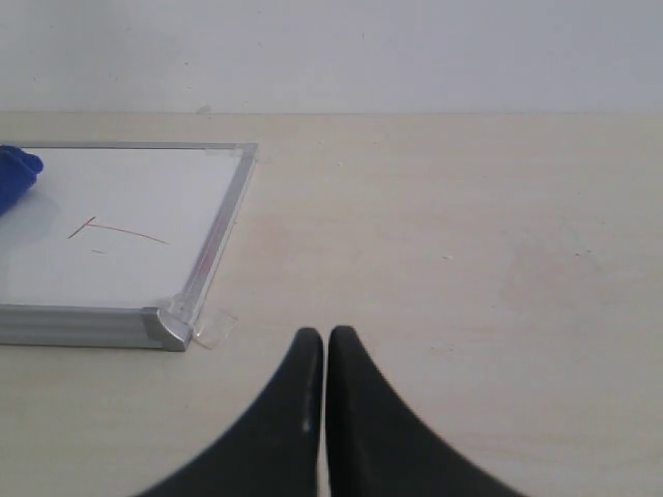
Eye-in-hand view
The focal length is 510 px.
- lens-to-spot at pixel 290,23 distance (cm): 60.9
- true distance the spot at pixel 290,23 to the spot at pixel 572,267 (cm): 41.9
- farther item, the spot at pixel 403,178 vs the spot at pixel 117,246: spot at pixel 403,178
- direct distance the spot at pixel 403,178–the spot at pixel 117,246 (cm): 27.2
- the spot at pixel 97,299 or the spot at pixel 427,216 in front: spot at pixel 97,299
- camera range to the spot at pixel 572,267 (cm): 39.1
